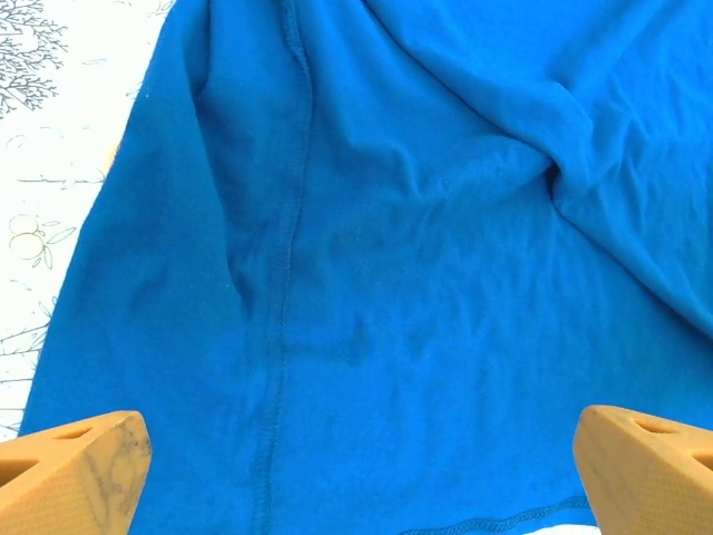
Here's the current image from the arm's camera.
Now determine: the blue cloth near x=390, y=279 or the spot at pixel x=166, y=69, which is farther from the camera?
the blue cloth near x=390, y=279

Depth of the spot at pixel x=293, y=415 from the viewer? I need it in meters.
about 0.188m

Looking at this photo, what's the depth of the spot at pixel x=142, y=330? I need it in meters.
about 0.168m

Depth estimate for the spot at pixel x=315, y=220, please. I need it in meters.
about 0.195m

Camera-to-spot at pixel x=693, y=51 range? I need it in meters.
about 0.298m

